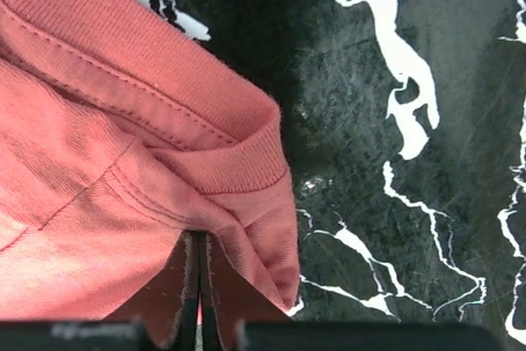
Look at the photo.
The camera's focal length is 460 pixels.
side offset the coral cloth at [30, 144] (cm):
4.5 left
